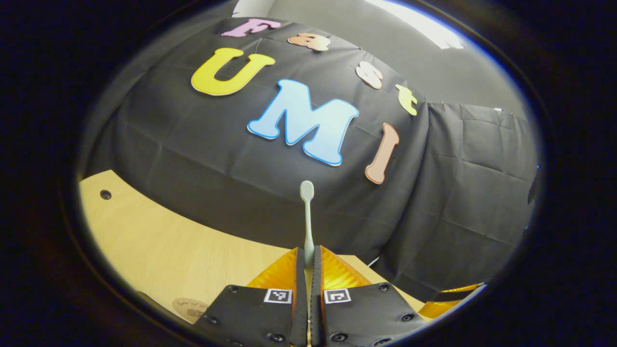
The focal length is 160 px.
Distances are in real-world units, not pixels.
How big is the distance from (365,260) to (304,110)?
40.36 inches

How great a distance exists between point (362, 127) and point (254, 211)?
684 mm

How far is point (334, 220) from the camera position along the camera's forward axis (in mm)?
722

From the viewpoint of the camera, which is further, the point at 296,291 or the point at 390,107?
the point at 390,107

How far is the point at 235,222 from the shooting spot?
57.3 centimetres

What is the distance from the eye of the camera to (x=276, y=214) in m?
0.641

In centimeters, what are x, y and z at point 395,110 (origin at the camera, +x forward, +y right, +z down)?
(77.3, 54.8, -48.7)

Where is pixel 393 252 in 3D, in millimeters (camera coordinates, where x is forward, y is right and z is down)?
(710, 496, 492)

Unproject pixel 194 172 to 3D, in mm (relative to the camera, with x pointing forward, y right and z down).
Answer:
(483, -449, -26)

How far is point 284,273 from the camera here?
0.266 feet

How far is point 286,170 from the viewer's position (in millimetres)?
631

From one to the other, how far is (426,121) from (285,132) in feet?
3.245

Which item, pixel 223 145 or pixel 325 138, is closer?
pixel 223 145

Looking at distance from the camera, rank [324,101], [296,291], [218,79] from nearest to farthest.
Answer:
[296,291] → [218,79] → [324,101]

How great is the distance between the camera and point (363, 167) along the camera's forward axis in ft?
2.389

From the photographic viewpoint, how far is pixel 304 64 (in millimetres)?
564

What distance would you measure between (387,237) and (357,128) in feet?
2.430

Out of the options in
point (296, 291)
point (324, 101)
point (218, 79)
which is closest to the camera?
point (296, 291)

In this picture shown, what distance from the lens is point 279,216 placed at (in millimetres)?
647

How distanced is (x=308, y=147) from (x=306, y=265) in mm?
590

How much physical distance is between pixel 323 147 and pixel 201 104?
58.2 cm

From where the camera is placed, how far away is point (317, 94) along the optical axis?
0.622m

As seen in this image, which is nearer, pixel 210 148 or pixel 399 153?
pixel 210 148
